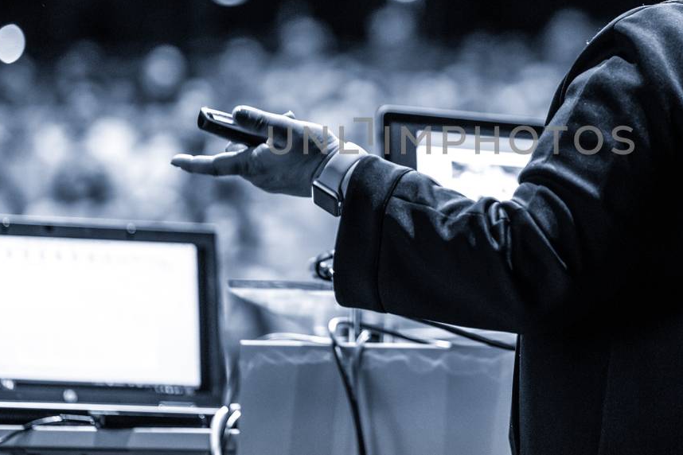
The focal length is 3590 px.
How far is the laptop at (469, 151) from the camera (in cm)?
465.7
